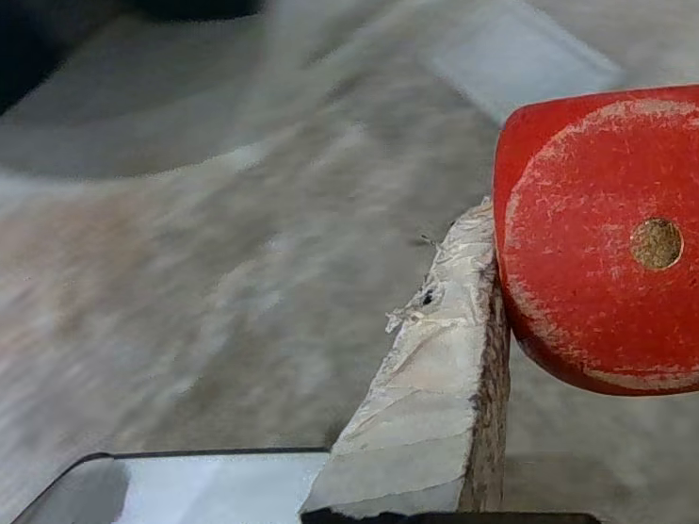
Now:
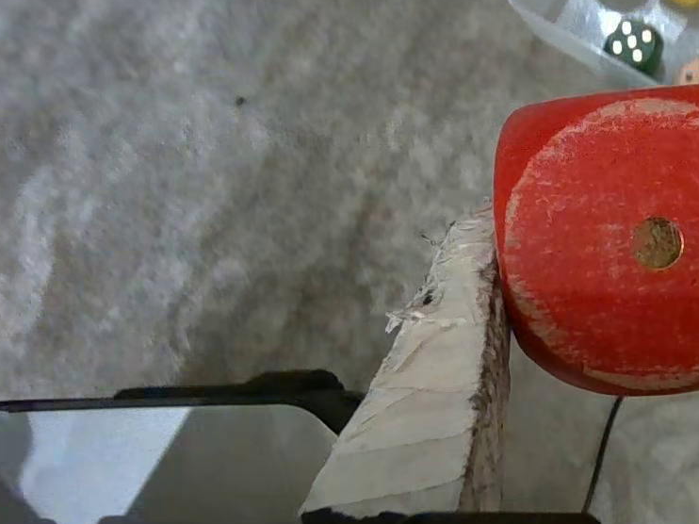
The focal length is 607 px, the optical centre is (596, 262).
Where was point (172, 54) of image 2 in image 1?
[377, 197]
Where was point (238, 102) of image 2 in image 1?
[417, 242]
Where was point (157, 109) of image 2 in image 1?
[352, 236]
